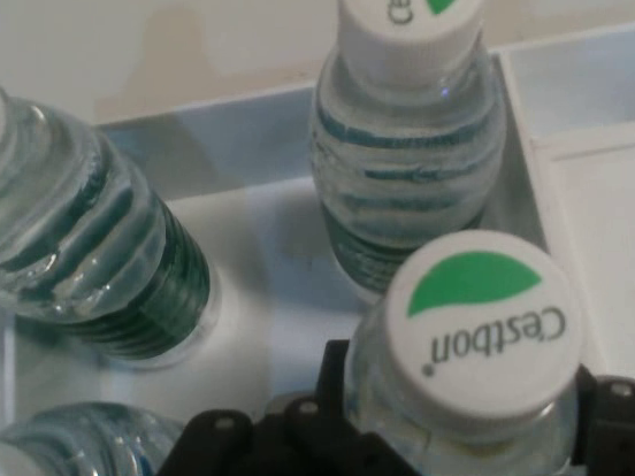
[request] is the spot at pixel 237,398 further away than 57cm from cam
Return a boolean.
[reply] False
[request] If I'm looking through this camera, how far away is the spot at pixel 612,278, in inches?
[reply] Depth: 9.5in.
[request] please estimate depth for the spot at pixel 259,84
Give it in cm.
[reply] Roughly 37.4cm.
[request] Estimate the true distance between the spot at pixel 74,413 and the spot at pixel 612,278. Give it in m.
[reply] Roughly 0.178m in a straight line.
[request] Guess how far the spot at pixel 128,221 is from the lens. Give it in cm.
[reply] The depth is 21.5cm.
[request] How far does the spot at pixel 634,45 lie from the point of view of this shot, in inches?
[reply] 11.1in from the camera.
